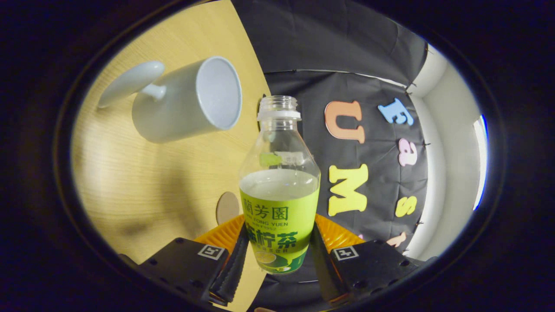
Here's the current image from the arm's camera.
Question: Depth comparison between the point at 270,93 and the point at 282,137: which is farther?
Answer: The point at 270,93.

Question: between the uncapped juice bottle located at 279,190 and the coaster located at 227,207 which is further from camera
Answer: The coaster.

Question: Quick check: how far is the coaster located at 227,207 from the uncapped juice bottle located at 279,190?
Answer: 27.5 cm.

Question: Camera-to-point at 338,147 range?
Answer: 78.5 cm.

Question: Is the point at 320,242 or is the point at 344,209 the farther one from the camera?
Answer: The point at 344,209.

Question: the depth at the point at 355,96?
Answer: 80.7 cm.

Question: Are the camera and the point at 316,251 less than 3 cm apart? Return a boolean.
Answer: False

